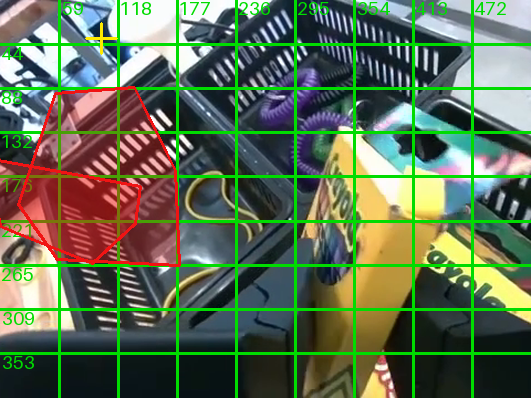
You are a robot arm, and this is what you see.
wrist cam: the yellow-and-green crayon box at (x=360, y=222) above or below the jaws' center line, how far Nudge it 25 mm up.
